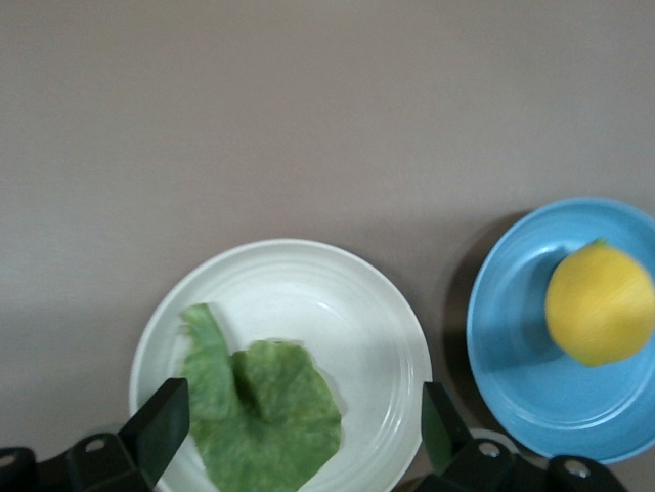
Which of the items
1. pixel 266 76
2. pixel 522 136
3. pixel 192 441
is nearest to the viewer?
pixel 192 441

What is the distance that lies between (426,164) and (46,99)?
10.76 inches

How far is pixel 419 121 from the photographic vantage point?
30.5 cm

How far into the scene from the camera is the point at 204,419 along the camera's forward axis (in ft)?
0.86

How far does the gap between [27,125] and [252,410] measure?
0.809ft

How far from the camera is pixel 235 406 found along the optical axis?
0.857 ft

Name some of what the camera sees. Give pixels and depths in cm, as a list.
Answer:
- lettuce [261,420]: 26.7 cm
- beige plate [338,297]: 28.4 cm

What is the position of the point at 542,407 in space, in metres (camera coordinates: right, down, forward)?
(0.160, 0.118, 0.296)

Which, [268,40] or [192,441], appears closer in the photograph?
[192,441]

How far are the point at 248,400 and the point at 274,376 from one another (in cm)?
2.3

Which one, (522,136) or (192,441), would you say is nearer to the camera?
(192,441)

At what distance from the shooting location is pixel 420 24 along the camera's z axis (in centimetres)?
30.7

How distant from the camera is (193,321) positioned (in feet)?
0.87

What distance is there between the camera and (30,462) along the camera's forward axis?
0.10 m

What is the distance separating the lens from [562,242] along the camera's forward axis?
0.31 m

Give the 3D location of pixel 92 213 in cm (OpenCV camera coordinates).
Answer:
(-16.4, -2.5, 27.2)

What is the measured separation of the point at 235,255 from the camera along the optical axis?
266mm

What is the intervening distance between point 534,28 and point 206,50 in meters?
0.26
